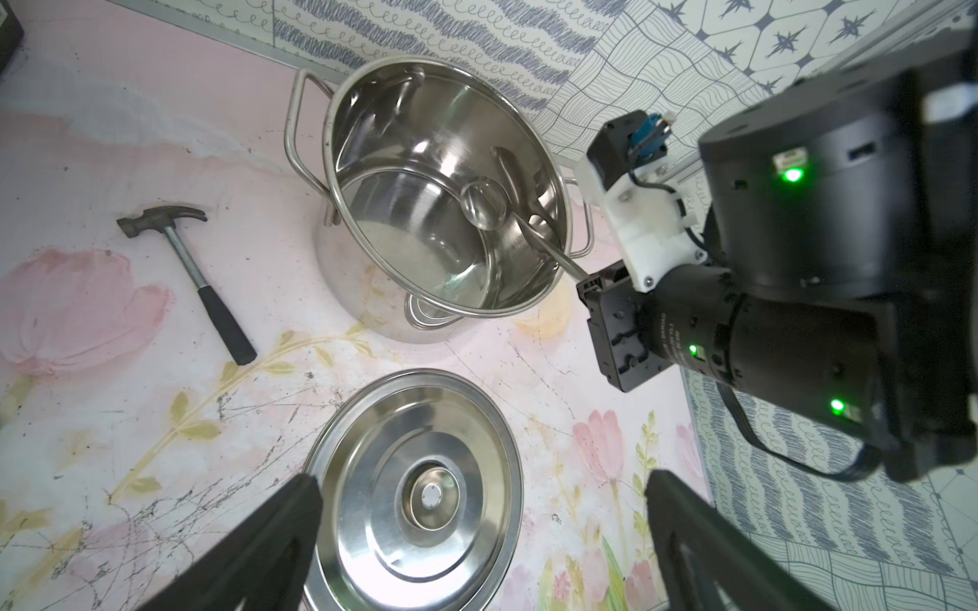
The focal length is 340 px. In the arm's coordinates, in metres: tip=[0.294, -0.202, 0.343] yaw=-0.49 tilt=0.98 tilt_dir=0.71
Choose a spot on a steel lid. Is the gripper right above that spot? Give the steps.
Steel lid: at (412, 463)
Going straight down, the gripper lands at: (335, 467)
Gap right in the image ≈ 0.079 m
Gap up in the image ≈ 0.003 m
Image right, in the arm's axes = (cos(yaw), sin(yaw)) = (cos(-0.49), sin(-0.49)) = (0.882, -0.471)
Image up, in the arm's axes = (-sin(yaw), cos(yaw)) = (0.471, 0.882)
Move = gap right * image right + gap up * image up = 0.079 * (0.882, -0.471) + 0.003 * (0.471, 0.882) = (0.071, -0.035) m
New position = tip + move = (0.294, -0.202) + (0.071, -0.035) = (0.365, -0.237) m
Length of the move = sqrt(0.071^2 + (-0.035)^2) = 0.079 m
Lined up (within 0.02 m)? 0.079 >= 0.02, so no
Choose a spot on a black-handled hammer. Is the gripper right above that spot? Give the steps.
Black-handled hammer: at (158, 217)
Going straight down, the gripper lands at: (335, 467)
Gap right in the image ≈ -0.197 m
Gap up in the image ≈ 0.209 m
Image right, in the arm's axes = (cos(yaw), sin(yaw)) = (cos(-0.49), sin(-0.49)) = (0.882, -0.471)
Image up, in the arm's axes = (-sin(yaw), cos(yaw)) = (0.471, 0.882)
Move = gap right * image right + gap up * image up = -0.197 * (0.882, -0.471) + 0.209 * (0.471, 0.882) = (-0.075, 0.277) m
New position = tip + move = (0.294, -0.202) + (-0.075, 0.277) = (0.219, 0.075) m
Length of the move = sqrt((-0.075)^2 + 0.277^2) = 0.287 m
Lined up (within 0.02 m)? 0.287 >= 0.02, so no
